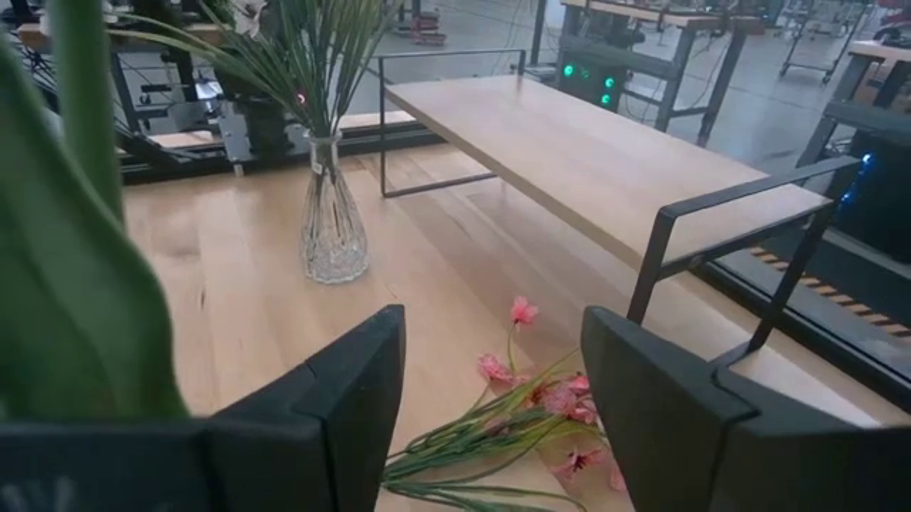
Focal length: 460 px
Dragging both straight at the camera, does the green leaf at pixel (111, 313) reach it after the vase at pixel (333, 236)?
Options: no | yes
no
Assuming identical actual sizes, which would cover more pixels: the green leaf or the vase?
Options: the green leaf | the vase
the green leaf
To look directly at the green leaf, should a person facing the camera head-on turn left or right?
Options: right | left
right
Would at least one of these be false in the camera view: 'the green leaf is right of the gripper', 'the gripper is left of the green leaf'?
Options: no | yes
yes
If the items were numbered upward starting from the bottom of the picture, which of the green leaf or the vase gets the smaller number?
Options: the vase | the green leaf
the green leaf
